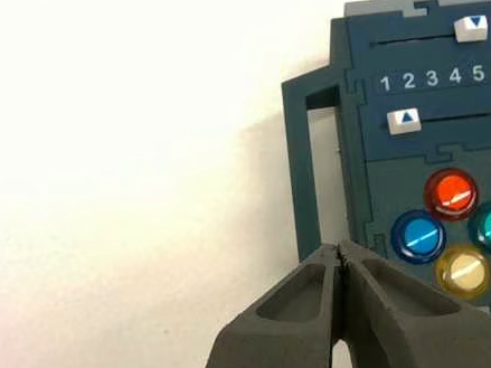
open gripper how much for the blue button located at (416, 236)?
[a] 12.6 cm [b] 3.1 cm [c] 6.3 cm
b

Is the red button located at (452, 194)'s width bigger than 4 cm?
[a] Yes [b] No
b

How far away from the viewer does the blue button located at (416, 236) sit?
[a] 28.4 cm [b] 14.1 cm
a

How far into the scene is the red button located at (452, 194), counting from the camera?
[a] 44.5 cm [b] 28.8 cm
b

